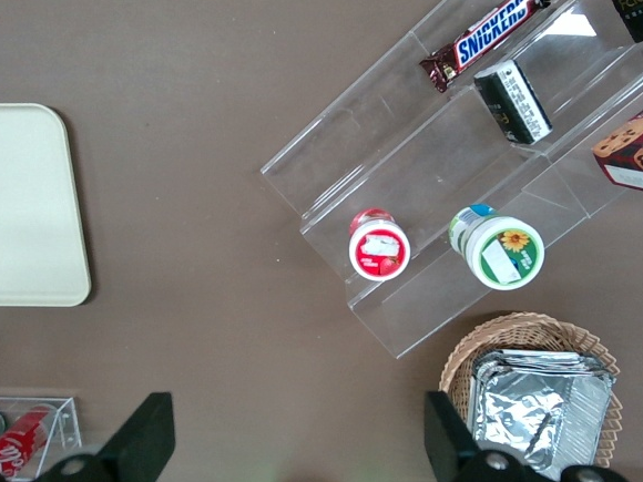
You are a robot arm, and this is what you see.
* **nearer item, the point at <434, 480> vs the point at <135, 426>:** The point at <135, 426>.
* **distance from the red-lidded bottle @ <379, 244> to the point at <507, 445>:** 37.4 cm.
